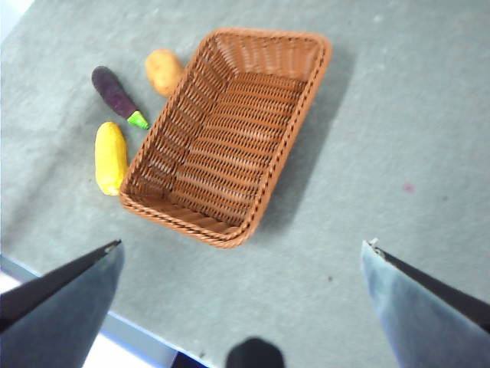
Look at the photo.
What's the approach distance from the fingertips to the brown wicker basket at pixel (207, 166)? Roughly is fine.
Answer:
33 centimetres
L/R offset to the brown wicker basket from the tips? Roughly is fine.
Answer:
Left 6 centimetres
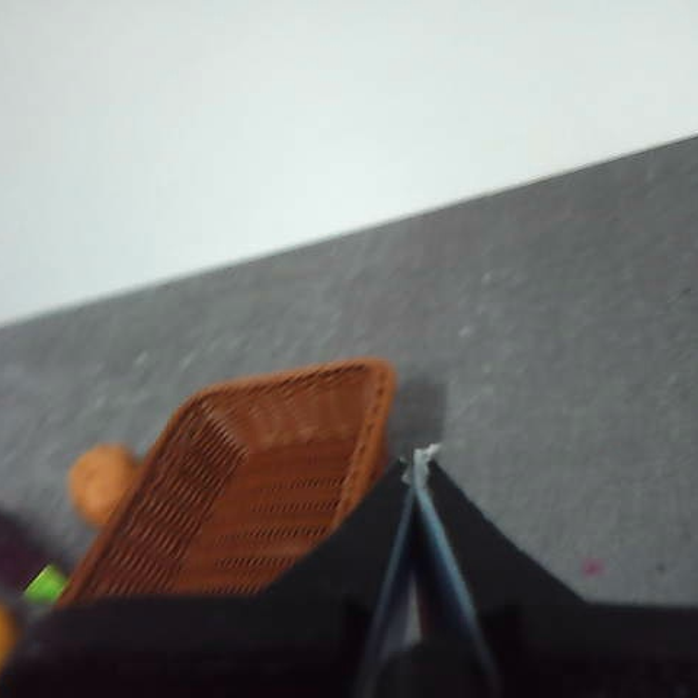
What's the approach distance from the fingertips to the brown wicker basket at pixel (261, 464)? Roughly is fine.
Answer:
34 centimetres
L/R offset to the brown wicker basket from the tips? Roughly is fine.
Answer:
Left 13 centimetres
